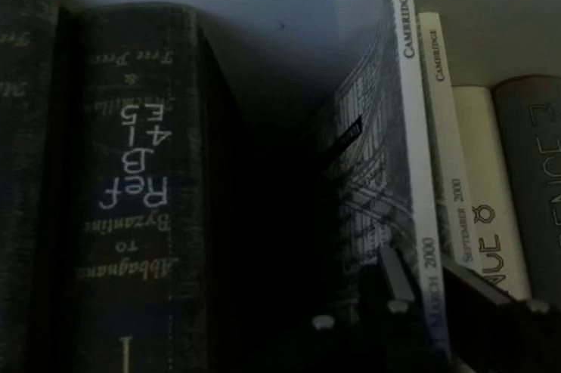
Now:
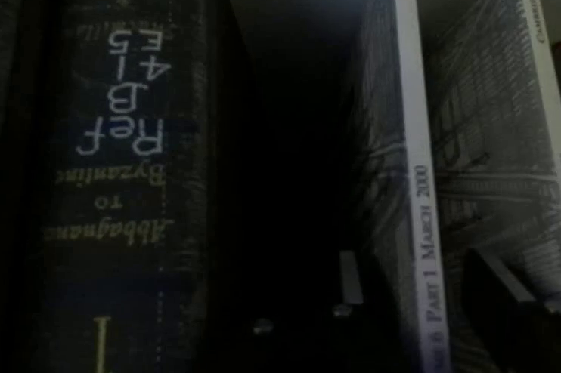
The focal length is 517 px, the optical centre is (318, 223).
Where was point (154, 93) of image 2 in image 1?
[159, 156]
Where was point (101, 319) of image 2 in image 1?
[125, 339]
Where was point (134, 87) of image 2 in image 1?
[143, 151]
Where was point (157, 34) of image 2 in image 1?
[159, 106]
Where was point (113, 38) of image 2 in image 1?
[124, 112]
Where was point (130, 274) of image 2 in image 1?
[146, 302]
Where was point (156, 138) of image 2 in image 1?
[162, 193]
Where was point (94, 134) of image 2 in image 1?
[112, 191]
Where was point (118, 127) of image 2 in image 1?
[131, 185]
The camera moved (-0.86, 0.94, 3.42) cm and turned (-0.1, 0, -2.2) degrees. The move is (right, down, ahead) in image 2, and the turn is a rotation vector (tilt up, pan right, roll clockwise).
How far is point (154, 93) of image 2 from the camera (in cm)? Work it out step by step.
Same point in image 1: (159, 156)
Lens distortion: small
Without the rotation = (159, 156) rotated by (0.1, 0, 2.2) degrees = (162, 149)
Shift in y = 149 - 93 = 56 px
Pixels from centre = 149 - 223 = -74 px
Depth = (focal length * move down - pixels from centre * move ahead) / shift = (517 * 0.94 - (-74) * 3.42) / 56 = (485.98 - (-253.08)) / 56 = 739.06 / 56 = 13.2 cm
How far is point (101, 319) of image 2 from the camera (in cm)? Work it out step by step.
Same point in image 1: (125, 339)
Lens distortion: small
Without the rotation = (125, 339) rotated by (0.1, 0, 2.2) degrees = (121, 331)
Shift in x = 121 - 101 = 20 px
Pixels from centre = 121 - 318 = -197 px
Depth = (focal length * move right - pixels from centre * move ahead) / shift = (517 * (-0.86) - (-197) * 3.42) / 20 = (-444.62 - (-673.74)) / 20 = 229.12 / 20 = 11.5 cm
